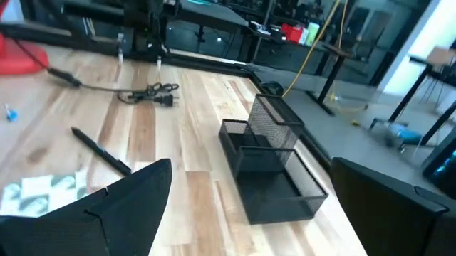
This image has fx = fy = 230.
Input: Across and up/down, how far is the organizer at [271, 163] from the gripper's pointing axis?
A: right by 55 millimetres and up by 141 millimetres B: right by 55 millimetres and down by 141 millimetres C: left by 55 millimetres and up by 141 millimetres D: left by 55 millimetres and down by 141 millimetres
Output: B
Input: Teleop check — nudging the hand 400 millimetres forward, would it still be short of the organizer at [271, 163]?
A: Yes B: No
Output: B
